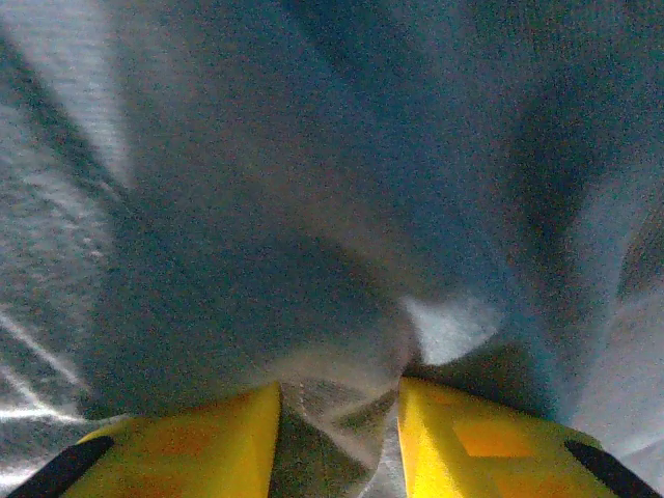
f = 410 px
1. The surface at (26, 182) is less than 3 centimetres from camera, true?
no
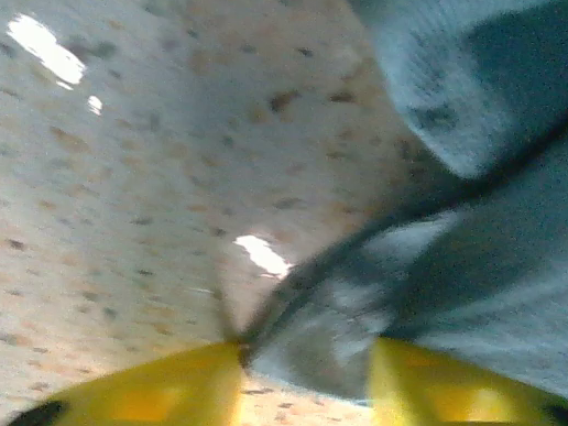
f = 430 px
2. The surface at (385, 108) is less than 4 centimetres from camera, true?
no
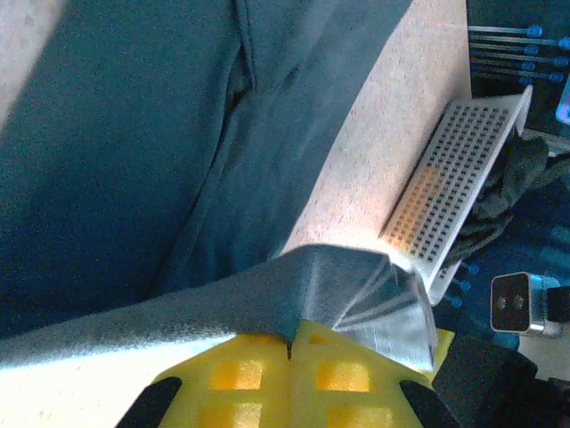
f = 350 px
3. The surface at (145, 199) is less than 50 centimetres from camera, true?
yes
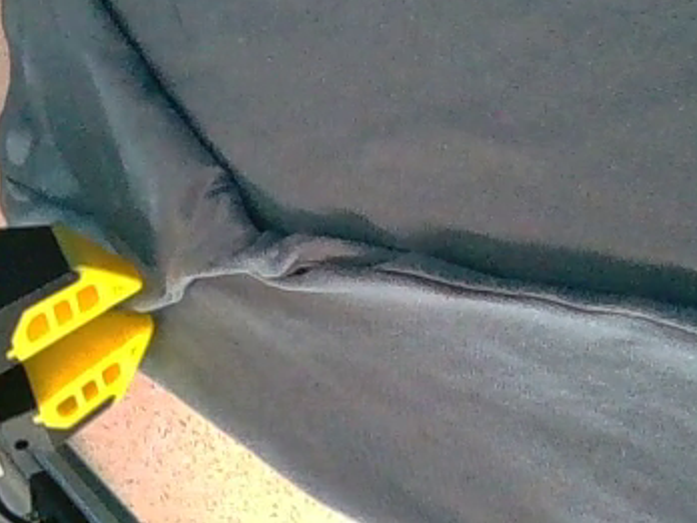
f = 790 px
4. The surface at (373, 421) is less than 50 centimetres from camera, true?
yes
